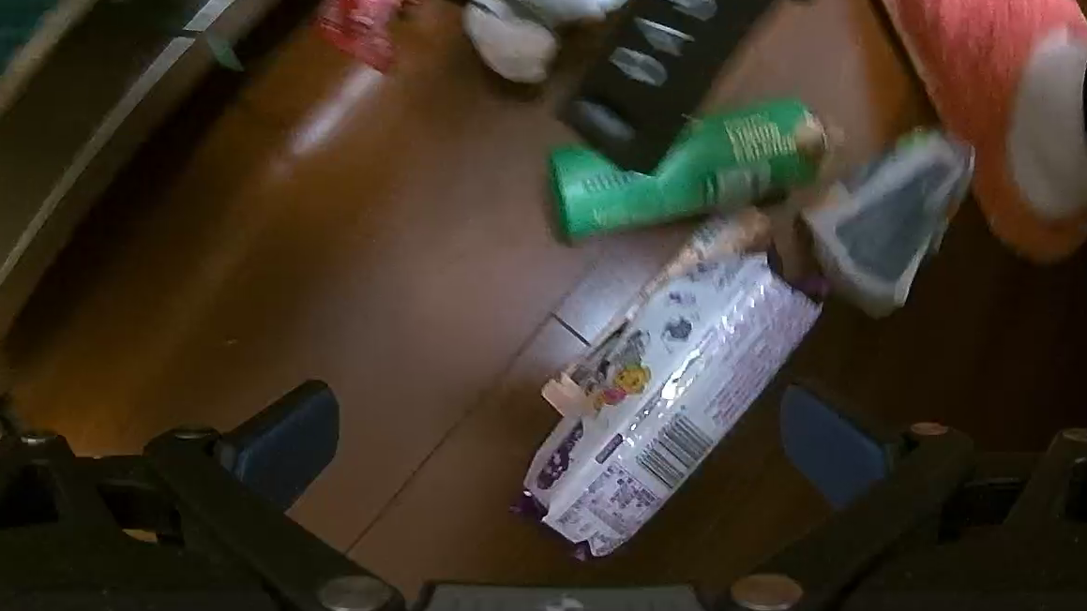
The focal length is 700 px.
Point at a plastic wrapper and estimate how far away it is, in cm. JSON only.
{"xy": [659, 392], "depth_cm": 30.3}
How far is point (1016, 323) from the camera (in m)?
0.37
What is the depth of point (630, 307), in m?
0.37
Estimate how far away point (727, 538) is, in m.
0.34
